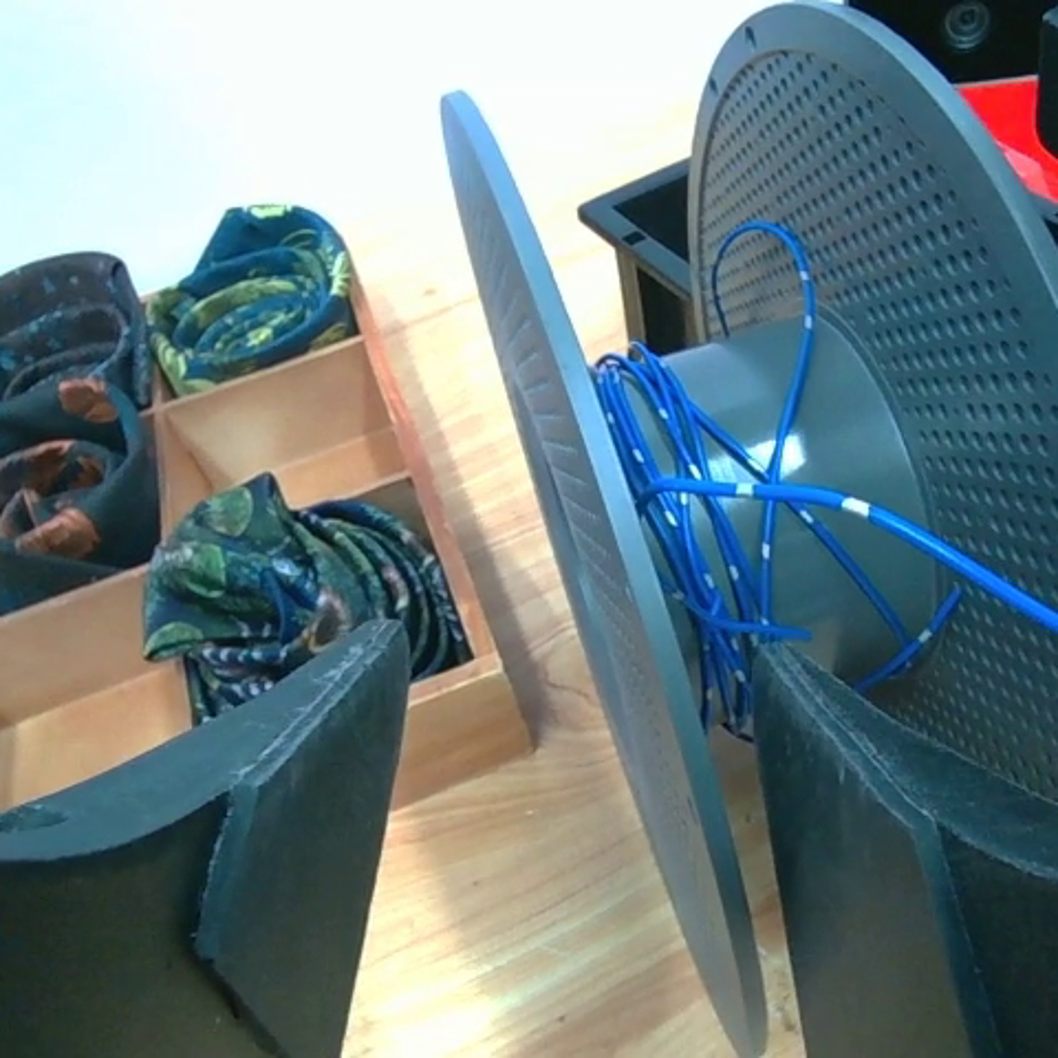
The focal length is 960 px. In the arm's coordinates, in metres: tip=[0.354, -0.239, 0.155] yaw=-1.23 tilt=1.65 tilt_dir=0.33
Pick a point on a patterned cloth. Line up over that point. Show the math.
Patterned cloth: pixel (274, 574)
Going straight down, the gripper lands at: (668, 981)
Error right in the picture ≈ -0.103 m
Error up in the picture ≈ 0.091 m
Picture right, in the arm's axes = (cos(yaw), sin(yaw)) = (cos(-1.23), sin(-1.23)) = (0.334, -0.942)
Picture up, in the arm's axes = (-sin(yaw), cos(yaw)) = (0.942, 0.334)
Move = error right × picture right + error up × picture up = -0.103 × (0.334, -0.942) + 0.091 × (0.942, 0.334) = (0.051, 0.127) m
New position = tip + move = (0.354, -0.239) + (0.051, 0.127) = (0.405, -0.112) m
Length of the move = √(0.051² + 0.127²) = 0.137 m
Lined up to begin with (within 0.02 m)? 0.137 ≥ 0.02, so no
